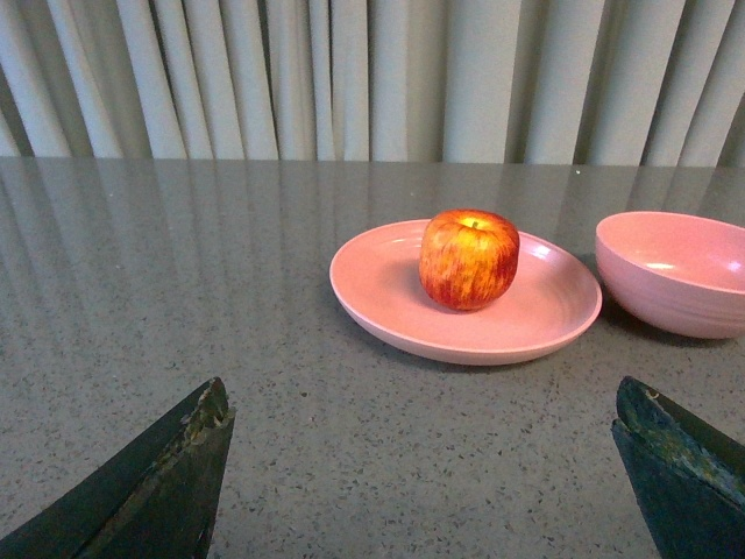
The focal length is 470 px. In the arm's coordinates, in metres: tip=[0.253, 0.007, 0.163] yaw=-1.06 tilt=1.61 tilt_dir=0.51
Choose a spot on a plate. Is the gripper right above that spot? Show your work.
Plate: pixel (552, 302)
Going straight down, the gripper lands: below the image
Gap right in the image ≈ 0.130 m
Gap up in the image ≈ 0.220 m
Image right, in the arm's axes = (cos(yaw), sin(yaw)) = (cos(-1.06), sin(-1.06)) = (0.489, -0.872)
Image up, in the arm's axes = (-sin(yaw), cos(yaw)) = (0.872, 0.489)
Move = gap right * image right + gap up * image up = 0.130 * (0.489, -0.872) + 0.220 * (0.872, 0.489) = (0.255, -0.006) m
Goal = tip + move = (0.253, 0.007) + (0.255, -0.006) = (0.508, 0.001) m
Distance to move = sqrt(0.255^2 + (-0.006)^2) = 0.255 m
Lined up (within 0.02 m)? 0.255 >= 0.02, so no
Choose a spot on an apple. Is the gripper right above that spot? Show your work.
Apple: pixel (469, 253)
Going straight down, the gripper lands: below the image
Gap right in the image ≈ 0.057 m
Gap up in the image ≈ 0.194 m
Image right, in the arm's axes = (cos(yaw), sin(yaw)) = (cos(-1.06), sin(-1.06)) = (0.489, -0.872)
Image up, in the arm's axes = (-sin(yaw), cos(yaw)) = (0.872, 0.489)
Move = gap right * image right + gap up * image up = 0.057 * (0.489, -0.872) + 0.194 * (0.872, 0.489) = (0.197, 0.045) m
Goal = tip + move = (0.253, 0.007) + (0.197, 0.045) = (0.450, 0.052) m
Distance to move = sqrt(0.197^2 + 0.045^2) = 0.202 m
Lined up (within 0.02 m)? 0.202 >= 0.02, so no
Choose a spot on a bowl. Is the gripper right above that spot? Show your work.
Bowl: pixel (650, 282)
Going straight down, the gripper lands: below the image
Gap right in the image ≈ 0.172 m
Gap up in the image ≈ 0.181 m
Image right, in the arm's axes = (cos(yaw), sin(yaw)) = (cos(-1.06), sin(-1.06)) = (0.489, -0.872)
Image up, in the arm's axes = (-sin(yaw), cos(yaw)) = (0.872, 0.489)
Move = gap right * image right + gap up * image up = 0.172 * (0.489, -0.872) + 0.181 * (0.872, 0.489) = (0.242, -0.061) m
Goal = tip + move = (0.253, 0.007) + (0.242, -0.061) = (0.495, -0.054) m
Distance to move = sqrt(0.242^2 + (-0.061)^2) = 0.250 m
Lined up (within 0.02 m)? 0.250 >= 0.02, so no
